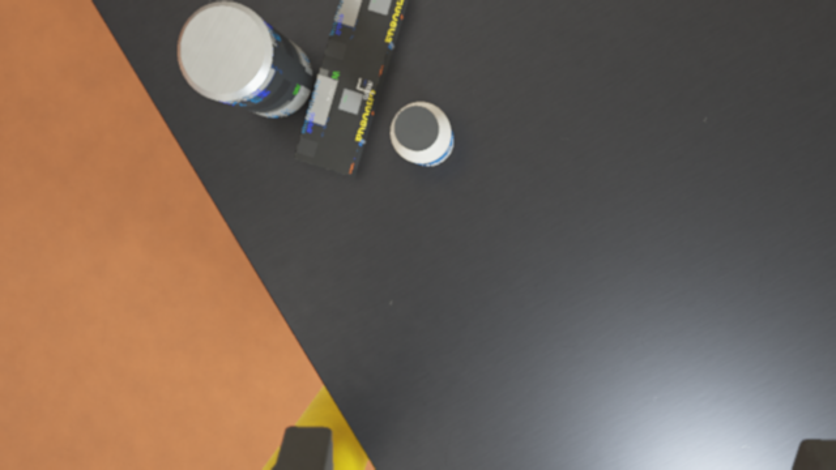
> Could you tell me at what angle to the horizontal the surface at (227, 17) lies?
0 degrees
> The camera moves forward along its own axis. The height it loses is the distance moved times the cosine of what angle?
6 degrees
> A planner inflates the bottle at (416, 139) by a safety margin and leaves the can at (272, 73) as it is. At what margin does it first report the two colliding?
8.6 cm
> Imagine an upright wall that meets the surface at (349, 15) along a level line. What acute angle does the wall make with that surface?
90 degrees
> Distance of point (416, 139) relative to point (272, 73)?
11.1 cm
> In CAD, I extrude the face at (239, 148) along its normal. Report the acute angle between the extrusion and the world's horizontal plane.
90 degrees
